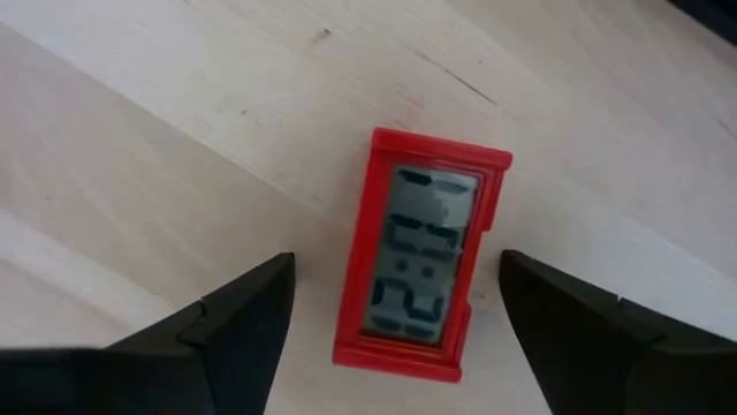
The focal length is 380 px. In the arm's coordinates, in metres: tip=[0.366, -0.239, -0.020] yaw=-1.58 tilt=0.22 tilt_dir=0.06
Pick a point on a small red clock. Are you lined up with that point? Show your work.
Small red clock: pixel (433, 176)
Going straight down, the gripper lands at: (403, 270)
Gap right in the image ≈ 0.006 m
Gap up in the image ≈ 0.029 m
Image right, in the arm's axes = (cos(yaw), sin(yaw)) = (cos(-1.58), sin(-1.58)) = (-0.009, -1.000)
Image up, in the arm's axes = (-sin(yaw), cos(yaw)) = (1.000, -0.009)
Move = gap right × image right + gap up × image up = 0.006 × (-0.009, -1.000) + 0.029 × (1.000, -0.009) = (0.029, -0.006) m
Target = tip + move = (0.366, -0.239) + (0.029, -0.006) = (0.395, -0.245) m
Distance to move = √(0.029² + (-0.006)²) = 0.030 m
Lined up (within 0.02 m)? 0.030 ≥ 0.02, so no
